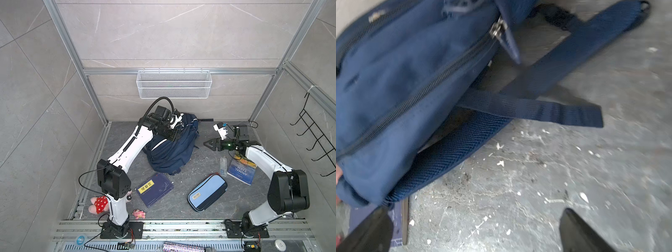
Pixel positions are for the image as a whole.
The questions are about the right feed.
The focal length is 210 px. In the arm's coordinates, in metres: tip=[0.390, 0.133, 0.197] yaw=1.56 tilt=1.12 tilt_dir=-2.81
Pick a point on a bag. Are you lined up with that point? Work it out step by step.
Bag: at (399, 79)
Going straight down, the gripper lands at: (571, 223)
Gap right in the picture ≈ -0.083 m
Gap up in the picture ≈ 0.105 m
Picture right, in the arm's axes = (cos(yaw), sin(yaw)) = (cos(1.56), sin(1.56)) = (0.011, 1.000)
Picture up, in the arm's axes = (-sin(yaw), cos(yaw)) = (-1.000, 0.011)
Move = gap right × picture right + gap up × picture up = -0.083 × (0.011, 1.000) + 0.105 × (-1.000, 0.011) = (-0.106, -0.082) m
New position = tip + move = (0.390, 0.133) + (-0.106, -0.082) = (0.284, 0.051) m
Distance to move = √((-0.106)² + (-0.082)²) = 0.134 m
Lined up (within 0.02 m)? 0.134 ≥ 0.02, so no
